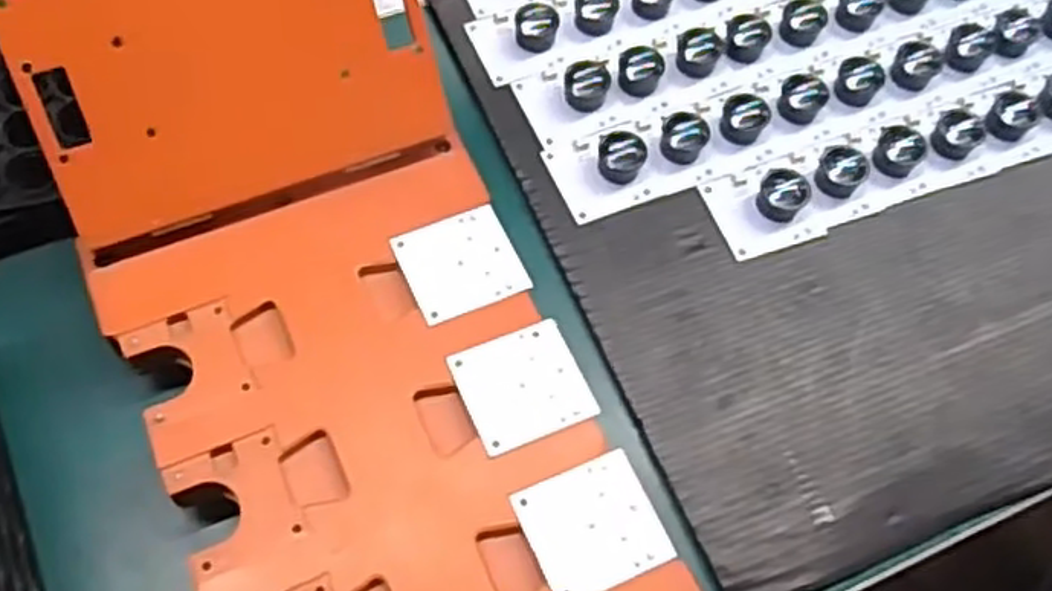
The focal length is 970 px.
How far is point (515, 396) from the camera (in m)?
0.378
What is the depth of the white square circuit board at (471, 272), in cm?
40.5
